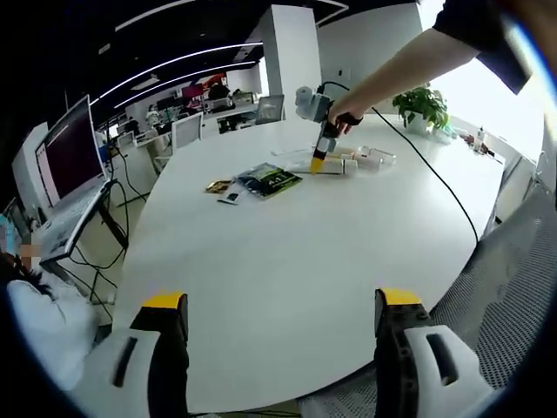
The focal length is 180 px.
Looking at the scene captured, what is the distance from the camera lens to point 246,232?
0.31 metres

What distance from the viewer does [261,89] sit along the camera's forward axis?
507.3 cm

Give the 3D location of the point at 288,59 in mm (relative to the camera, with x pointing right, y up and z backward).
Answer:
(95, 2315, -2165)

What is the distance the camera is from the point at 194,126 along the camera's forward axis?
1.58m

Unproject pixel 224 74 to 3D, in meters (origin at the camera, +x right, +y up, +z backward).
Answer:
(-1.873, 4.314, -4.537)

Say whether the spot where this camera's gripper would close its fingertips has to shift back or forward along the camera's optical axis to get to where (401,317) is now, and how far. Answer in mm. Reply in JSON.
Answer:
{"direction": "back", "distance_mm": 58}

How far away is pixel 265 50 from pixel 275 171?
10.750 ft

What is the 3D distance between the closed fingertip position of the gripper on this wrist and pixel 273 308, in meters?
0.10

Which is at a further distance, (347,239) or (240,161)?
(240,161)

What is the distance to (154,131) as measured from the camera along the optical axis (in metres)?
1.95

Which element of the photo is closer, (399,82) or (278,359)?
(278,359)

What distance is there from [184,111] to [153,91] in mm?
2350

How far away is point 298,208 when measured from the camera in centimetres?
34.9

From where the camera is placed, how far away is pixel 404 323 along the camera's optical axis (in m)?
0.06

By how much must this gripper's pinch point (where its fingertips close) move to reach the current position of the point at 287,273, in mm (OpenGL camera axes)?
(10, -36, -115)

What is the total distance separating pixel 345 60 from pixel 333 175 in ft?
11.38

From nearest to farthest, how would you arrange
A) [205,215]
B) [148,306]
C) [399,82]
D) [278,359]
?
1. [148,306]
2. [278,359]
3. [399,82]
4. [205,215]

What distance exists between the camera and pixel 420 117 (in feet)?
2.26

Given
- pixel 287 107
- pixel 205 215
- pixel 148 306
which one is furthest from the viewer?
pixel 287 107

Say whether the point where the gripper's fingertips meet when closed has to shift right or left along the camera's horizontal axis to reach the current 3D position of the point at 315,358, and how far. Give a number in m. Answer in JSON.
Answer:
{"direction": "right", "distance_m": 0.037}

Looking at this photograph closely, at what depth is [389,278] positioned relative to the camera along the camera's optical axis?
205mm

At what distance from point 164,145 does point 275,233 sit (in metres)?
2.80

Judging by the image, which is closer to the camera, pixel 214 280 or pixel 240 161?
pixel 214 280

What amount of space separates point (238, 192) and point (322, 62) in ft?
13.30

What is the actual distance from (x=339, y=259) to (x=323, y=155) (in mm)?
239

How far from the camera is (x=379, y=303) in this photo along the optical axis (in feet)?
0.30

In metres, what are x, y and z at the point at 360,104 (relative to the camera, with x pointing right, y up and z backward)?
(0.156, 0.208, -0.299)
